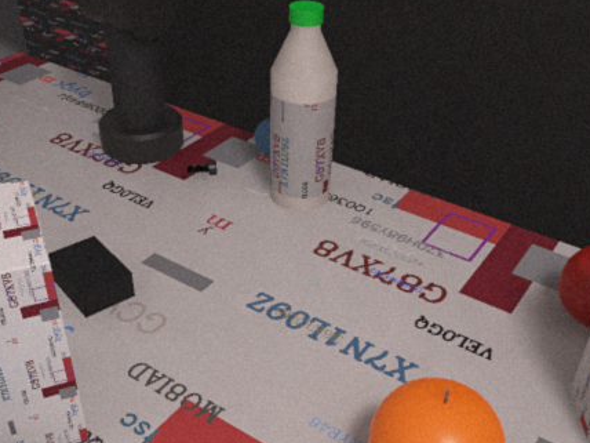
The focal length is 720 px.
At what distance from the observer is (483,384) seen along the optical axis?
53.6cm

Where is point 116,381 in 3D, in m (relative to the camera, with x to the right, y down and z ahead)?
(-0.132, 0.118, 0.528)

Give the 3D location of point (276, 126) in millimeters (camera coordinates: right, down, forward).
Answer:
(-18, -89, 683)

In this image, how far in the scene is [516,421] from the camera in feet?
1.667

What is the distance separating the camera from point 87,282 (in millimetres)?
583

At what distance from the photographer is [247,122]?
114.9 cm

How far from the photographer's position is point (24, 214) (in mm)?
435

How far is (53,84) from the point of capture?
3.124 feet

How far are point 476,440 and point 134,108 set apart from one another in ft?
1.686

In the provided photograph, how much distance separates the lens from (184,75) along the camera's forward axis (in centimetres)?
118.1

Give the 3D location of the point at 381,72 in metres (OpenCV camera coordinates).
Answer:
(0.114, -0.197, 0.969)

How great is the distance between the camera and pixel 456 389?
0.432 m

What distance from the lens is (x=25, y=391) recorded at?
440 millimetres
